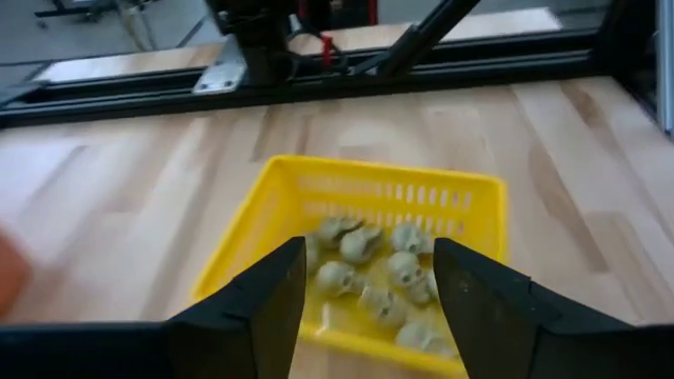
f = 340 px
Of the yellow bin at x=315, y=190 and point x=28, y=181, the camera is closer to the yellow bin at x=315, y=190.
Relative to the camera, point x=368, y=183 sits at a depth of 22.8cm.
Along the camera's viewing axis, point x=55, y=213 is 31.1cm out.
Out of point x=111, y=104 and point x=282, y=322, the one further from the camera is point x=111, y=104.
